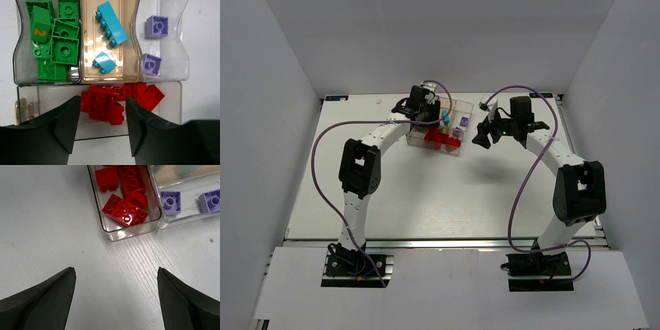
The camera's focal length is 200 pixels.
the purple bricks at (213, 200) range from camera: 28.4 cm.
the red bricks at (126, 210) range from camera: 28.7 cm.
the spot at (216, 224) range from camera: 29.3 cm.
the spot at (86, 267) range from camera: 30.0 cm.
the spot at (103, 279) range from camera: 29.4 cm.
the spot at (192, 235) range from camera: 29.4 cm.
